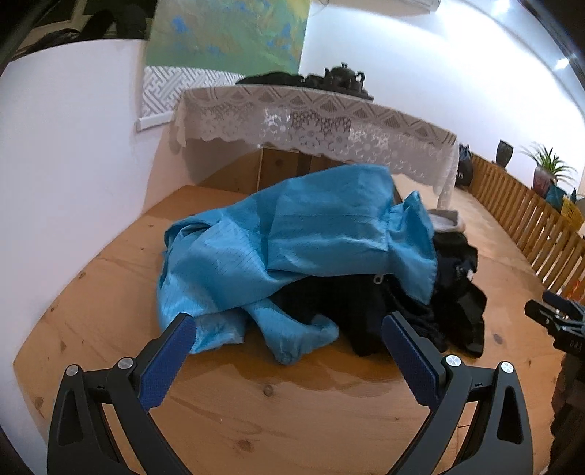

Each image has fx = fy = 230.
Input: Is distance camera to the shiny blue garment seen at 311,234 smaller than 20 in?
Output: yes
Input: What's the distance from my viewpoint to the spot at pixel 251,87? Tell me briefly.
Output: The camera is 16.2 in from the spot at pixel 251,87.
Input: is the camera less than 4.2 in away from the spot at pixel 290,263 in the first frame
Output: no
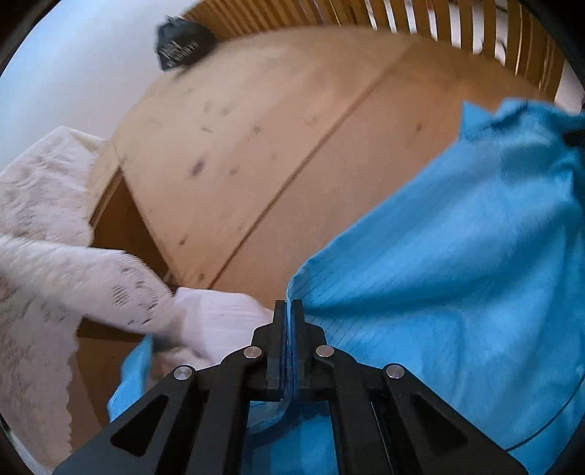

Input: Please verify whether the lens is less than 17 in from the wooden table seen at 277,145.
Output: yes
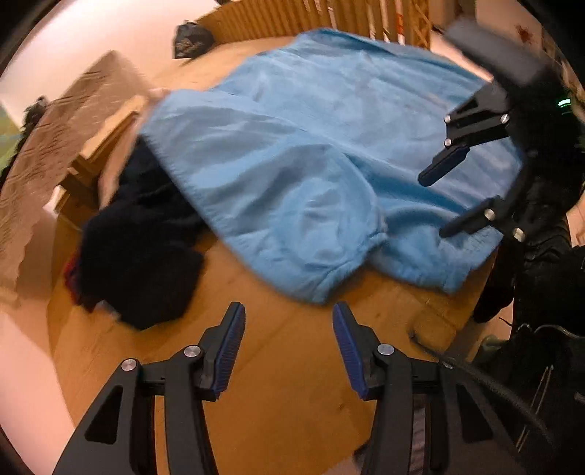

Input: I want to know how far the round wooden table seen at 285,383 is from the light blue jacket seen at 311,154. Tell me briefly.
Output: I'd say 10.0 in.
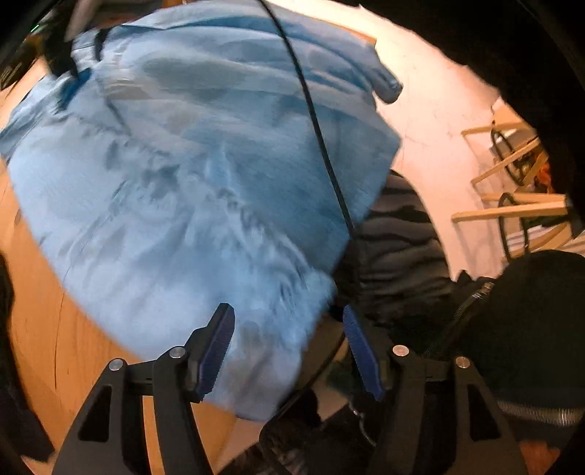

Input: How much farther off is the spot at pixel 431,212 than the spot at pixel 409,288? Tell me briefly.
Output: 21.7 in farther.
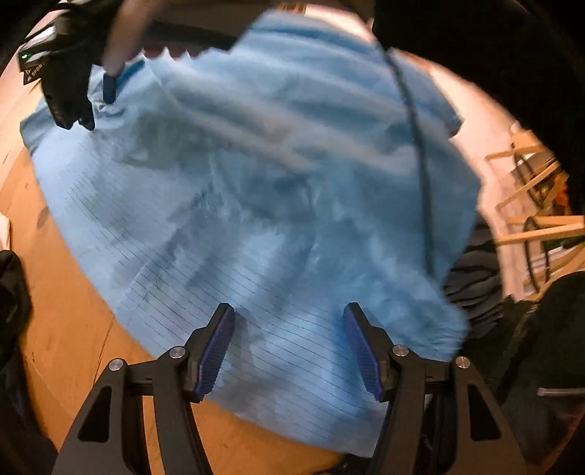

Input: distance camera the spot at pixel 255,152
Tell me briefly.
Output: Depth: 5.8 in.
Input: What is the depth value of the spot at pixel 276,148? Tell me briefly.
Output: Roughly 5.7 in from the viewpoint.
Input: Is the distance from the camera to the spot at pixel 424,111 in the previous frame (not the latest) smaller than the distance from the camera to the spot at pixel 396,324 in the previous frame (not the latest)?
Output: no
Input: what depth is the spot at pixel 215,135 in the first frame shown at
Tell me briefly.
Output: Close to 19.7 in.
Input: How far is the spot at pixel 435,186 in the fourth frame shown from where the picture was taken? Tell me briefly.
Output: The camera is 31.3 in from the spot at pixel 435,186 in the fourth frame shown.
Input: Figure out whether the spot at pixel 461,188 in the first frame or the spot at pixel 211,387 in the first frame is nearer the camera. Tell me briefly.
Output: the spot at pixel 211,387 in the first frame
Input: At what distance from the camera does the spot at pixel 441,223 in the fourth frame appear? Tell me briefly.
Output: Depth: 30.0 in.
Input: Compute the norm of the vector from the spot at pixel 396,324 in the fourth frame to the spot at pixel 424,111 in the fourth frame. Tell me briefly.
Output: Around 49.9 in.
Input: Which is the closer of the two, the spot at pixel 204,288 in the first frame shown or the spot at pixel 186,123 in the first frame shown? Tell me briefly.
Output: I'd say the spot at pixel 204,288 in the first frame shown.
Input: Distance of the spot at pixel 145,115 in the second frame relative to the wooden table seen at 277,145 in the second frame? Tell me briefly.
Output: Around 32.1 in.
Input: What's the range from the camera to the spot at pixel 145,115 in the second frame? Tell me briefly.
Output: Its depth is about 26.6 in.
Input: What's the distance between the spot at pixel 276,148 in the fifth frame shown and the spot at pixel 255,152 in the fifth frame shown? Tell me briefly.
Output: roughly 0.6 in
